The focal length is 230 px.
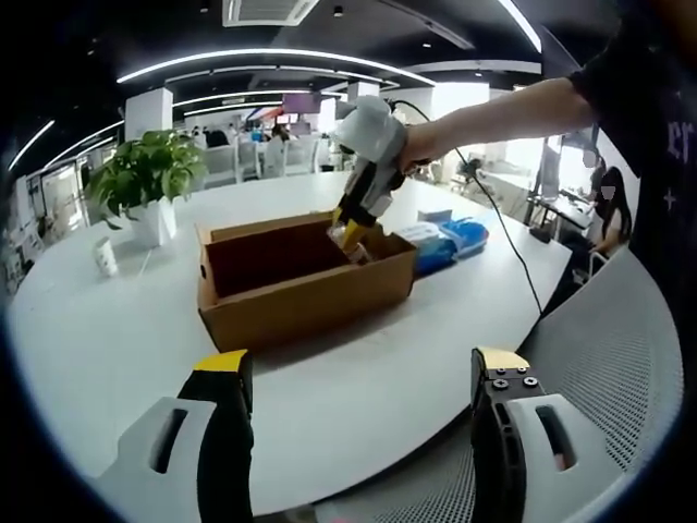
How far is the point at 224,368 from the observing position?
84 mm

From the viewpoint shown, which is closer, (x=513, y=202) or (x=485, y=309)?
(x=485, y=309)

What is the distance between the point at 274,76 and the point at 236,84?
1087 mm

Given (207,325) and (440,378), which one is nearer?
(207,325)

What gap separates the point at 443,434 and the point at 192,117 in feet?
24.556

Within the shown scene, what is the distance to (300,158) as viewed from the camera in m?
2.386

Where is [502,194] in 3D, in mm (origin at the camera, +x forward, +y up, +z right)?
(2209, 660, 1654)

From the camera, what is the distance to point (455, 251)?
0.453 m

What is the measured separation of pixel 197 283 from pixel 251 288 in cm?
11.7

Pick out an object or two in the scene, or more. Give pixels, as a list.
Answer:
- grey mesh chair [611, 361]
- open brown cardboard shoe box [284, 286]
- round white table [120, 348]
- small white cup [106, 256]
- potted plant [153, 180]
- black cable [512, 245]

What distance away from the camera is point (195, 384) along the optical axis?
0.221ft

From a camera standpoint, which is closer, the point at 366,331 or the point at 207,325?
the point at 207,325

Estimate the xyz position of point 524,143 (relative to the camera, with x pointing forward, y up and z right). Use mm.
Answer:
(3485, 2273, 3474)

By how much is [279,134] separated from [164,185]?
7.866 feet

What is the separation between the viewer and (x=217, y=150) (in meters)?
1.911

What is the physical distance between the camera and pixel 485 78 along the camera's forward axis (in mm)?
3555

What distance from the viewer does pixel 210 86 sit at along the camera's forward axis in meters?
3.916

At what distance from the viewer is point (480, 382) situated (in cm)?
8.1
